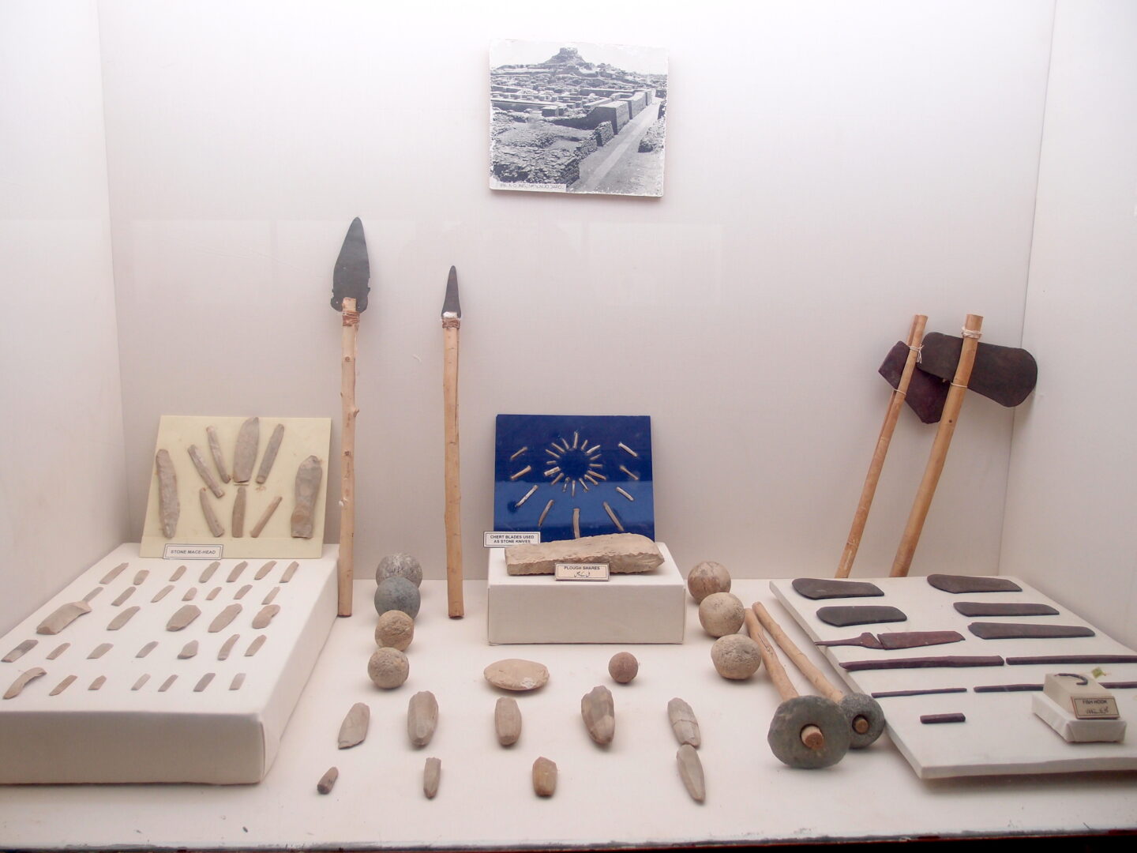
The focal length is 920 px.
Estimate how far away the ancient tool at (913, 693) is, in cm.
108.9
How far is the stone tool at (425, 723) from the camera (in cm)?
109.8
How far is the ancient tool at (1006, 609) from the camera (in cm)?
136.9
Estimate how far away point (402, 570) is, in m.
1.481
